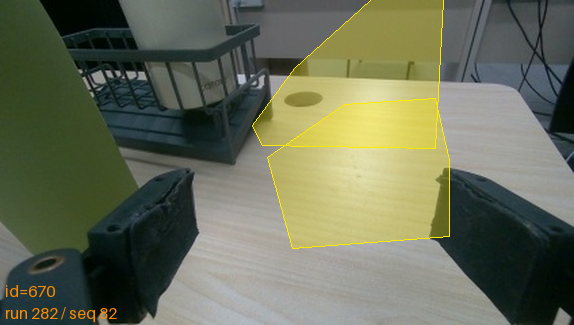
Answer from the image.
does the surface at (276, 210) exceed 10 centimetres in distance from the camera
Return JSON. {"result": true}
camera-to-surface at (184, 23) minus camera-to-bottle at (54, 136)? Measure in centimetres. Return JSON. {"result_cm": 8.3}
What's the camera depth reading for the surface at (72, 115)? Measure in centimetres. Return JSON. {"result_cm": 15.5}
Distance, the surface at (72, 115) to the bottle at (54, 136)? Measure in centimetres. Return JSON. {"result_cm": 1.4}
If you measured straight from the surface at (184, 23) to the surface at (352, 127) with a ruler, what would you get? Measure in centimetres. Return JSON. {"result_cm": 18.8}
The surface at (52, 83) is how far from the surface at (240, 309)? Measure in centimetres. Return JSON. {"result_cm": 15.1}
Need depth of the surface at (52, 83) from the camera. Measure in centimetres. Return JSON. {"result_cm": 14.4}
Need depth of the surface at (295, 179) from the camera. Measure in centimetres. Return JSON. {"result_cm": 25.1}
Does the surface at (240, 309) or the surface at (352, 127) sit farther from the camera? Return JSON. {"result": "surface at (352, 127)"}
